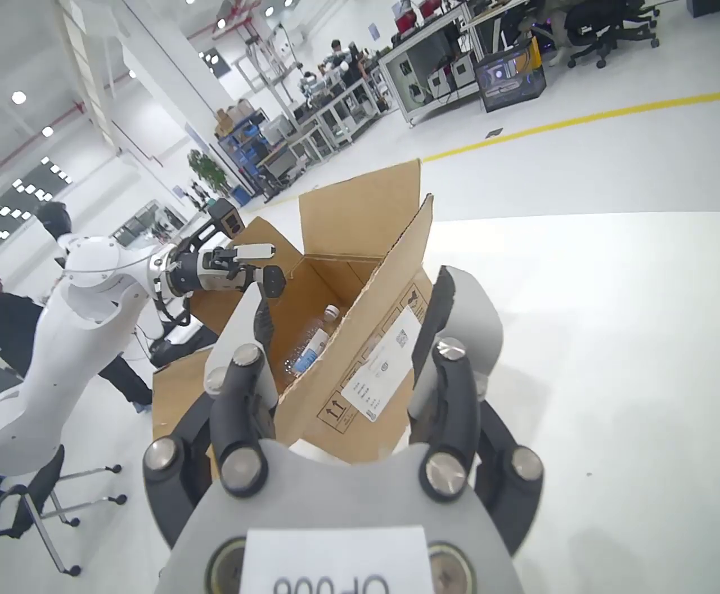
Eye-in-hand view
### Distance of point 135,142 relative to point 212,109?
[a] 0.60 metres
[b] 0.31 metres
[c] 1.15 metres
[d] 2.22 metres
[d] 2.22 metres

### What is the distance between point 324,75 and point 461,368, measured point to point?
[a] 28.87 metres
[b] 2.95 metres
[c] 6.31 metres
[d] 13.50 metres
[c] 6.31 metres

### Does the camera see point 461,368 at a greater distance than point 212,109?
[a] Yes
[b] No
[b] No

### So is point 135,142 further from the camera than 4 metres, would you say?
[a] No
[b] Yes
[b] Yes

### What's the depth of point 324,75 in this frame?
[a] 4.90 metres
[b] 7.94 metres
[a] 4.90 metres

